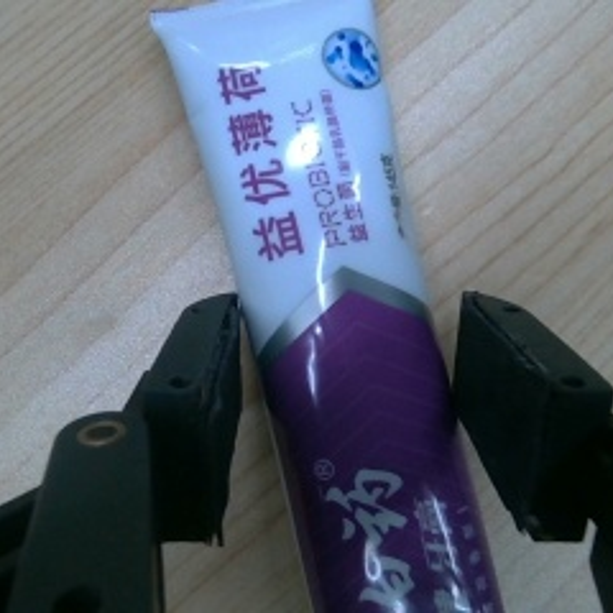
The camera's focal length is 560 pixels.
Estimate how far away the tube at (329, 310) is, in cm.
10.3
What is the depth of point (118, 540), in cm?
5.3
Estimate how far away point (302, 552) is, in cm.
10.0
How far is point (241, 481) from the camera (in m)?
0.12
